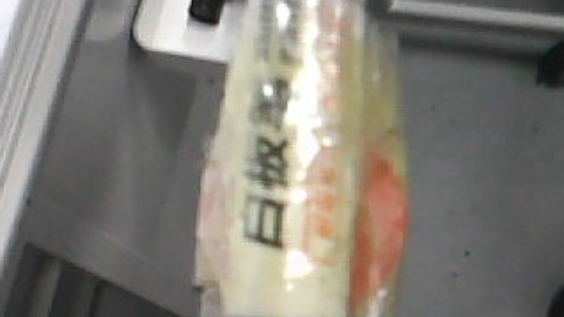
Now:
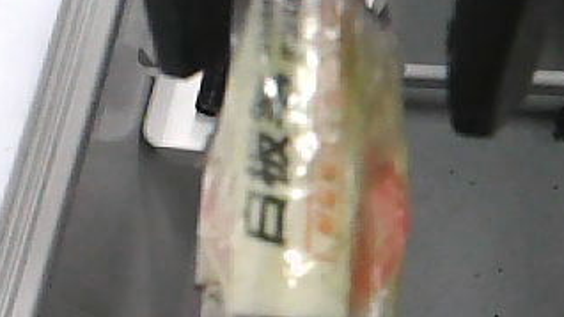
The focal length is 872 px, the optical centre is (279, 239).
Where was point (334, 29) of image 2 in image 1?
moved
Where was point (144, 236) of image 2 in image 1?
[129, 140]
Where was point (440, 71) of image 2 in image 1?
[431, 9]
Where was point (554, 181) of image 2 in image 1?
[534, 123]
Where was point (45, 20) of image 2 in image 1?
out of view
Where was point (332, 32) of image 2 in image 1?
moved
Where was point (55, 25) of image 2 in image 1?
out of view
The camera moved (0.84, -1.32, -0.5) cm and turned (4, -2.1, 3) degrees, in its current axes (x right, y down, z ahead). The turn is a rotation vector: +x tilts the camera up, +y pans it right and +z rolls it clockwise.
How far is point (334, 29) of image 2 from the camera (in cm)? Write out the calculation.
Match in image 1: it moved, so can't triangulate
Depth ≈ 10.5 cm
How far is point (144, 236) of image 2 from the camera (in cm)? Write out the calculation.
Match in image 1: (129, 140)
Lens distortion: small
Corrected for the turn = (129, 140) rotated by (-4, 2.1, -3) degrees = (159, 209)
Shift in y = 209 - 236 = -27 px
Pixels from centre = 209 - 239 = -30 px
Depth = (focal length · move down - pixels from centre · move ahead) / shift = (872 · (-1.32) - (-30) · (-0.5)) / (-27) = (-1151.04 - 15) / (-27) = -1166.04 / (-27) = 43.2 cm
